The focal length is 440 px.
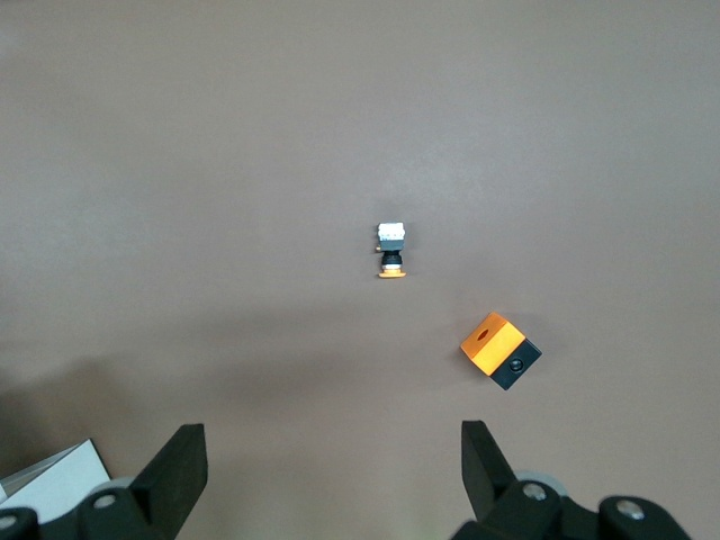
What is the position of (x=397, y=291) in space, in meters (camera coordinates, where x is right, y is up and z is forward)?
(0.051, -0.030, 0.641)

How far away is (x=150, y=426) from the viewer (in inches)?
26.29

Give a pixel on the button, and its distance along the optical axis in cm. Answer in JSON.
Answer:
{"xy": [393, 249], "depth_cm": 60.7}

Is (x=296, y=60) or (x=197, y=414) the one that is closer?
(x=296, y=60)

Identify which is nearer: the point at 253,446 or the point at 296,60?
the point at 296,60

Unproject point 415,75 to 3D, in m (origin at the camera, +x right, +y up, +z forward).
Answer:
(0.074, 0.274, 0.607)

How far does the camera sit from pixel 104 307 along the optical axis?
2.136ft

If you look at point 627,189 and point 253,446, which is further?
point 253,446

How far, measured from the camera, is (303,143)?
0.62 m

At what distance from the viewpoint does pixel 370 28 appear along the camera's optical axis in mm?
601

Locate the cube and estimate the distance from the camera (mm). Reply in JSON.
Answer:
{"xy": [501, 350], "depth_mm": 572}

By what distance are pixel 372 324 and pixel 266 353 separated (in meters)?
0.17

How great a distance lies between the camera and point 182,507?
5.05 inches

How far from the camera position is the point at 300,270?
640 mm

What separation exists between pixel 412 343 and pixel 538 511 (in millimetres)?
554

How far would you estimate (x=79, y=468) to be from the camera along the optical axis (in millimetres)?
621

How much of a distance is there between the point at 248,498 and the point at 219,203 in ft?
1.51

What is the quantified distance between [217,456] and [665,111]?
2.725 ft

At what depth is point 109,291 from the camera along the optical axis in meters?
0.65
